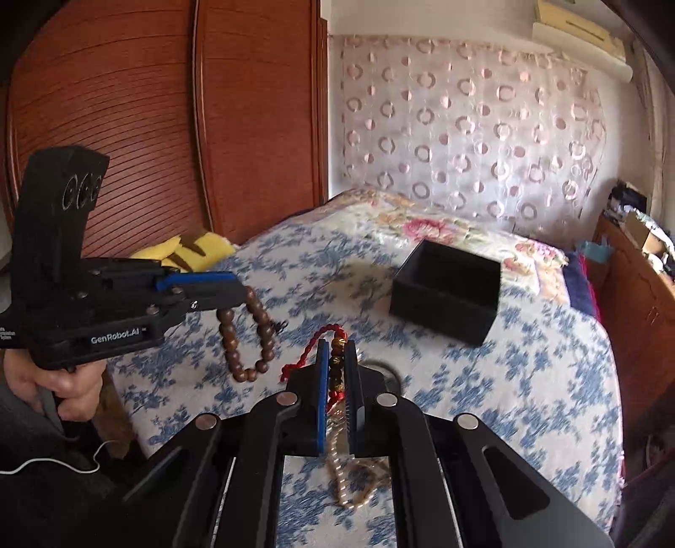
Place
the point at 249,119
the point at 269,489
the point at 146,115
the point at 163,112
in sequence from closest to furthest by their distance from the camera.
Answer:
the point at 269,489
the point at 146,115
the point at 163,112
the point at 249,119

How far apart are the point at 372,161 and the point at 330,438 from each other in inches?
90.02

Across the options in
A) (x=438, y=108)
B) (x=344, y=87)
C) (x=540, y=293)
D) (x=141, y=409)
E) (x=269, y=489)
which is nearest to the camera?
(x=269, y=489)

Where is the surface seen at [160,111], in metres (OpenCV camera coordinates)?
(-0.578, -0.571, 0.562)

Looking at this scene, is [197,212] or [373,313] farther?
[197,212]

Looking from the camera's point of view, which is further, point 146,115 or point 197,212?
point 197,212

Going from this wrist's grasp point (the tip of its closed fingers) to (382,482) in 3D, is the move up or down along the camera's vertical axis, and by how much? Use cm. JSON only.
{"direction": "down", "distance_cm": 12.3}

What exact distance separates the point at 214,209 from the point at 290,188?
47.5cm

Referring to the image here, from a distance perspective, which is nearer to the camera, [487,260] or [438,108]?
[487,260]

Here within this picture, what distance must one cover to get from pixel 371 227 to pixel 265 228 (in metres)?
0.51

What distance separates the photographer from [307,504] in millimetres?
148

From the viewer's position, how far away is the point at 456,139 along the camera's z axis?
1.63 metres

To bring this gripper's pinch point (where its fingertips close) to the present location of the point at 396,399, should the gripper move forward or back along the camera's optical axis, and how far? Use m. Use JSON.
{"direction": "back", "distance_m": 0.051}

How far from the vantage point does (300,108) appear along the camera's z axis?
108.4cm

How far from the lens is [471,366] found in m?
0.25

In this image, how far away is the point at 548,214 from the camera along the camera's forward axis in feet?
4.82

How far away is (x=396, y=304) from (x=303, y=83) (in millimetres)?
1284

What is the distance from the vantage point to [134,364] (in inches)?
9.70

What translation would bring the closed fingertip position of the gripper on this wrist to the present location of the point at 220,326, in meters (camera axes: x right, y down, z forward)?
(-0.085, -0.006, 0.045)

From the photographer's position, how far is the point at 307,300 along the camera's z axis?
0.35 meters

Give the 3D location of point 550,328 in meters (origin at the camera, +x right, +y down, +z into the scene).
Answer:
(0.316, 0.064, 0.281)

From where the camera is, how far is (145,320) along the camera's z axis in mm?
96

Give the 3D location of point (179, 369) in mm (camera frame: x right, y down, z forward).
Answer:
(-182, 99, 251)

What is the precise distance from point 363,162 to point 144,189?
75.30 inches

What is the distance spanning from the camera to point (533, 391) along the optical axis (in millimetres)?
210

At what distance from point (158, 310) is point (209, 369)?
0.586 ft

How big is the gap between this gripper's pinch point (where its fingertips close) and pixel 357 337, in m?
0.17
